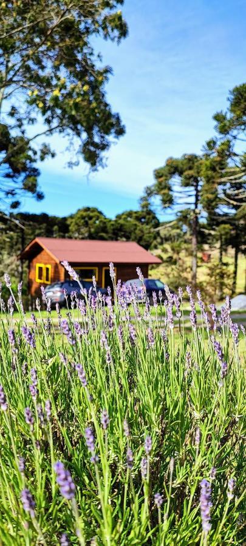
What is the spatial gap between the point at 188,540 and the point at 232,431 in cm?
88

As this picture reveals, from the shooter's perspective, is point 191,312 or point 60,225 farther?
point 60,225

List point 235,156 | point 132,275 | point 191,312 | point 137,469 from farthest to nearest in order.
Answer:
1. point 132,275
2. point 235,156
3. point 191,312
4. point 137,469

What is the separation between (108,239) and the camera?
39438mm

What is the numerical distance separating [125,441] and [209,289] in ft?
69.7

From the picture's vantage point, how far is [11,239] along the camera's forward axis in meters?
34.3

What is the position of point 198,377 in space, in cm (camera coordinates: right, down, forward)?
(45, 62, 251)

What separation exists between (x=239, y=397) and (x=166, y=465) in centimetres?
64

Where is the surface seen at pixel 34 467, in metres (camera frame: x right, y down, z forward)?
(-0.48, 1.05, 2.29)

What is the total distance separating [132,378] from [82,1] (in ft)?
48.1

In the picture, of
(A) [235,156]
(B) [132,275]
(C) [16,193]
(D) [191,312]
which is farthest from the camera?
(B) [132,275]

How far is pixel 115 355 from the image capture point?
2.82 meters

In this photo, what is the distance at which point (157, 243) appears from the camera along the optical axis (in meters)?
40.6

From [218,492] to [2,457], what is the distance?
1.23 m

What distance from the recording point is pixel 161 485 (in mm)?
2316

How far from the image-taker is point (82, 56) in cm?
1641

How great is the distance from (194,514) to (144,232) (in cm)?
3572

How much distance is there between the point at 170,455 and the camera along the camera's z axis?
2.27m

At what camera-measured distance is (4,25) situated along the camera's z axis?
579 inches

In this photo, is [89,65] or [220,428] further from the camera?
[89,65]

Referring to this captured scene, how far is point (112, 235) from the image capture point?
3950 cm

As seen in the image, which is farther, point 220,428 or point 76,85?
point 76,85

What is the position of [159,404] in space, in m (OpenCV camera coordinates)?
(0.20, 0.72, 2.33)
